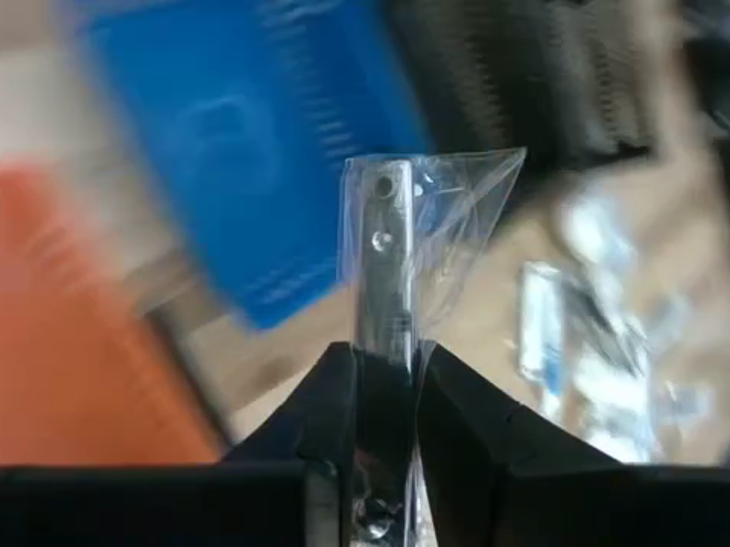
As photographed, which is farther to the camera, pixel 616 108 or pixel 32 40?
pixel 616 108

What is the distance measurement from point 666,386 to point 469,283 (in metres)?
0.267

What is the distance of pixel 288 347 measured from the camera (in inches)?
9.81

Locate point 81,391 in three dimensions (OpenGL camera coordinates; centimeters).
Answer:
(-11.6, -4.8, -19.5)

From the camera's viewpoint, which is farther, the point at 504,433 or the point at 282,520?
the point at 504,433

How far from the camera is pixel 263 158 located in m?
0.246

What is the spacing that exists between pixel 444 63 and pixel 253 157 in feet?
0.492

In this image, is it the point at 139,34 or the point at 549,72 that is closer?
the point at 139,34

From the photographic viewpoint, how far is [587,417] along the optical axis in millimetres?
370

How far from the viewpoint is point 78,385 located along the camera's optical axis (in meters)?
0.195

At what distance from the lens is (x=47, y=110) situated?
0.645 ft

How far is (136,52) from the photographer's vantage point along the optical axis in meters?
0.214

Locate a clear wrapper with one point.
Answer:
(387,245)

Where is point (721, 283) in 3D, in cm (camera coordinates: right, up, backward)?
(38.5, -1.1, -54.4)

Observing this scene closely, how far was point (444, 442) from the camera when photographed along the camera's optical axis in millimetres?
78

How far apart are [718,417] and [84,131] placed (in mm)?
608

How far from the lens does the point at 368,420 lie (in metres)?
0.091

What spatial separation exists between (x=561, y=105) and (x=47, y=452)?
0.322 meters
